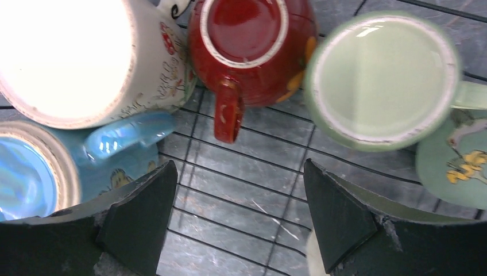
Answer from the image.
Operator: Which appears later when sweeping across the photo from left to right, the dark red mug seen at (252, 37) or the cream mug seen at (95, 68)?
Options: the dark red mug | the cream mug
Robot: the dark red mug
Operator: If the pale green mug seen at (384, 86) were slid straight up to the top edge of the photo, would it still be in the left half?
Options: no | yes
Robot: no
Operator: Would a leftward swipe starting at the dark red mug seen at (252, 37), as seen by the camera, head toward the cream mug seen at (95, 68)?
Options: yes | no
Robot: yes
